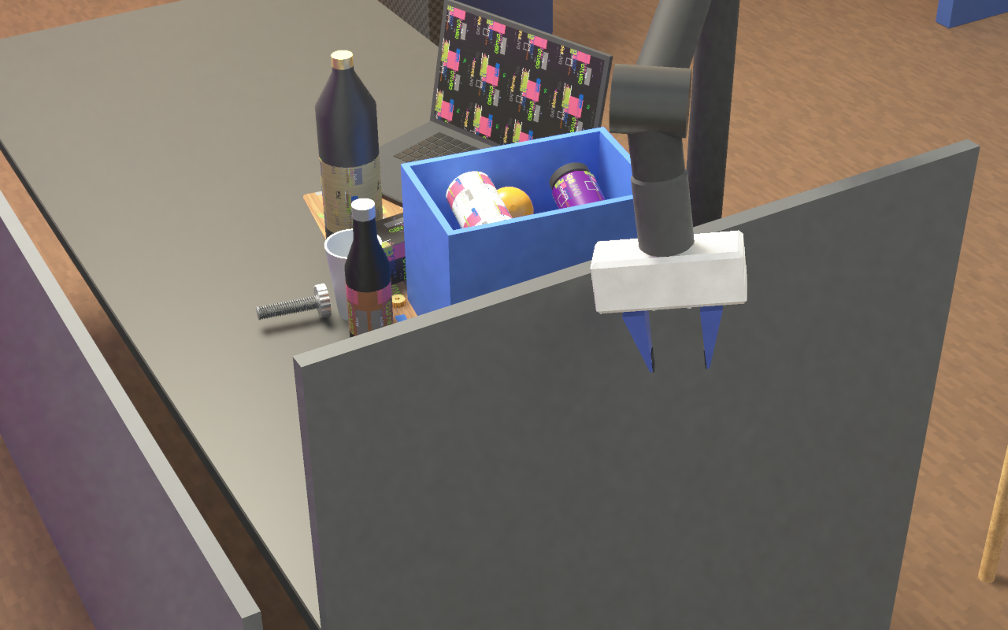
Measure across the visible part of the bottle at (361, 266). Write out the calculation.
Actual size: about 5.8 cm
Opposite edges: (344, 268), (389, 265)
Size in pixels = sqrt((389 - 344)^2 + (268 - 265)^2) = 45 px
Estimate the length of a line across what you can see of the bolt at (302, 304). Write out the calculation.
Actual size: about 10.2 cm
Opposite edges: (257, 314), (329, 299)
Size in pixels = sqrt((329 - 257)^2 + (314 - 299)^2) = 74 px
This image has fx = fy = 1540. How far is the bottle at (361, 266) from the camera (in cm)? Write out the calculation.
Depth = focal length * actual size / size in pixels = 1540 * 5.8 / 45 = 198.5 cm
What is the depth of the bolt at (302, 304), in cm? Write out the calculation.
Depth = focal length * actual size / size in pixels = 1540 * 10.2 / 74 = 212.3 cm
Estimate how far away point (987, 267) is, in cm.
353.4
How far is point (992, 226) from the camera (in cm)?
368.4
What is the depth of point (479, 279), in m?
1.984
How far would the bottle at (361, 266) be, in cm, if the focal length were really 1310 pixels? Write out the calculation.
Depth = focal length * actual size / size in pixels = 1310 * 5.8 / 45 = 168.8 cm
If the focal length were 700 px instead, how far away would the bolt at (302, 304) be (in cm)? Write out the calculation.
Depth = focal length * actual size / size in pixels = 700 * 10.2 / 74 = 96.5 cm
